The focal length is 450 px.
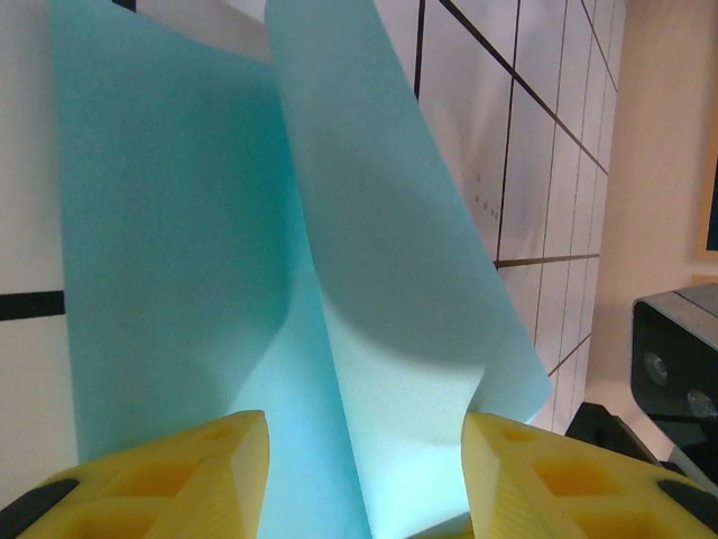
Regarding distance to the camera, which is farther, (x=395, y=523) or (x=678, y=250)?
(x=678, y=250)

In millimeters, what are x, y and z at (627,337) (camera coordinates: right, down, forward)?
(358, 86, 582)

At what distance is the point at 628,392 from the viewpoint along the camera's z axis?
58.5 cm

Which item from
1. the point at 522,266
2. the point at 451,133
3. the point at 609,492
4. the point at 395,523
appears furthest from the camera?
the point at 522,266

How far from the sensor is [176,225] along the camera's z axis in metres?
0.085

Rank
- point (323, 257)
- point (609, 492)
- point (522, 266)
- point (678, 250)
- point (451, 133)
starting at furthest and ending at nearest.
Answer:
point (678, 250), point (522, 266), point (451, 133), point (323, 257), point (609, 492)

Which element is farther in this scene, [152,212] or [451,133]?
[451,133]

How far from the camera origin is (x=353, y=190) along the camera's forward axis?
0.273ft

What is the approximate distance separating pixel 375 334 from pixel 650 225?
0.606 m

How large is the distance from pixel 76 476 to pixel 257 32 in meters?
0.090

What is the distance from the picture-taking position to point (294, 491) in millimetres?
121

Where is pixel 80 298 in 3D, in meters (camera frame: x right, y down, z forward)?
(-0.046, 0.004, 0.072)

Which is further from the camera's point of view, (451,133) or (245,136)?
(451,133)

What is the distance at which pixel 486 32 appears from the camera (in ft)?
0.644

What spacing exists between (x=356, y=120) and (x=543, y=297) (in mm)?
291

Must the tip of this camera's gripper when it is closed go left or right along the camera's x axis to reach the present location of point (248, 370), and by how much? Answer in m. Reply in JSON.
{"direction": "left", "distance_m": 0.027}

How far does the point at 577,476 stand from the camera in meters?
0.072

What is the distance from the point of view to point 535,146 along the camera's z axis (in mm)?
277

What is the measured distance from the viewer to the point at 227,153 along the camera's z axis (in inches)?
3.64

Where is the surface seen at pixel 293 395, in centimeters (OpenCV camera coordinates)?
(-1.7, 3.3, 11.7)

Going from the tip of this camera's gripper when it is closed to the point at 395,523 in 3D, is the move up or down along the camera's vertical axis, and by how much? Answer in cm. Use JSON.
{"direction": "down", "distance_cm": 3.2}

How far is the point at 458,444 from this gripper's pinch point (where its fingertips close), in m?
0.025

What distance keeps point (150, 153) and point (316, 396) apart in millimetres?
77

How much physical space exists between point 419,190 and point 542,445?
5.0cm

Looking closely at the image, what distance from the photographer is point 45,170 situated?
0.067 meters

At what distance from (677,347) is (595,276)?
18.41 inches

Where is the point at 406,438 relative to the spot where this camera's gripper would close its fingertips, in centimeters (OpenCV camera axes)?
(1.0, 0.4, 0.7)
